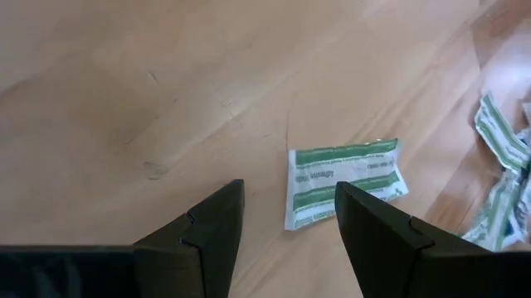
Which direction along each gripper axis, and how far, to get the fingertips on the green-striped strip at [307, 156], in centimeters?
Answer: 0.8 centimeters right, 1.2 centimeters up and 1.4 centimeters forward
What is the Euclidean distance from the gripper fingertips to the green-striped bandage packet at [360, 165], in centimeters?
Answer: 4.8 centimeters
